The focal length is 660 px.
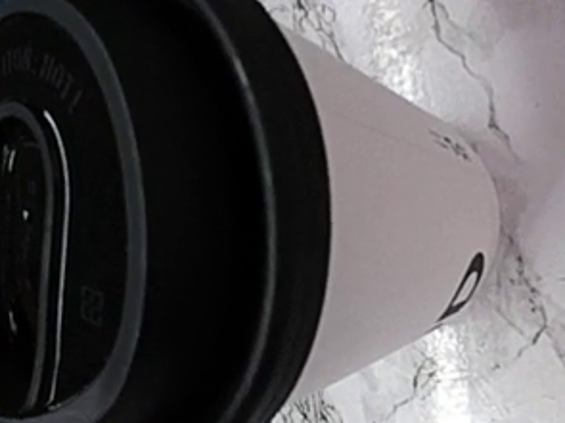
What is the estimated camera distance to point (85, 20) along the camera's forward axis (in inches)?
3.11

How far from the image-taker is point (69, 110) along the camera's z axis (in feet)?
0.28

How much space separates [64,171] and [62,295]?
0.66 inches

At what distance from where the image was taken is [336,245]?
0.299 ft

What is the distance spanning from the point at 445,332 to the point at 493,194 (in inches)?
1.66

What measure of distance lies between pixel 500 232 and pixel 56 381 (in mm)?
128

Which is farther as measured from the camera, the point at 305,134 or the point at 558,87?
the point at 558,87

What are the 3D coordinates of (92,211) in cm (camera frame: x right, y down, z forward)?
(-2.5, 0.0, 8.3)

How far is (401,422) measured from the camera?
0.19 m

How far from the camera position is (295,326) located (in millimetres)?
80

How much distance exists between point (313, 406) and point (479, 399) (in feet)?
0.19

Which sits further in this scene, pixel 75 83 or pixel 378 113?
pixel 378 113

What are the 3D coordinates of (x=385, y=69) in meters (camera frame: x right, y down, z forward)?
(0.032, -0.043, 0.198)

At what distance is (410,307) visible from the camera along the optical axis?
0.399 ft

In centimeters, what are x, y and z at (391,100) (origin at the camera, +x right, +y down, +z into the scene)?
(2.1, -2.1, 12.6)

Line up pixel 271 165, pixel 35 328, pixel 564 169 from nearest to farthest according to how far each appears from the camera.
pixel 271 165, pixel 35 328, pixel 564 169

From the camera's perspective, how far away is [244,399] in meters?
0.08

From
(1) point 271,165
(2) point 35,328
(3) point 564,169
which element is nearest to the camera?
(1) point 271,165

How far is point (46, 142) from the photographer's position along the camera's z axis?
0.283 ft

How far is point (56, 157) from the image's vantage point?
8.6cm

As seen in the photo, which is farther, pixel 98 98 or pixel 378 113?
pixel 378 113

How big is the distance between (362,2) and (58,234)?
148mm
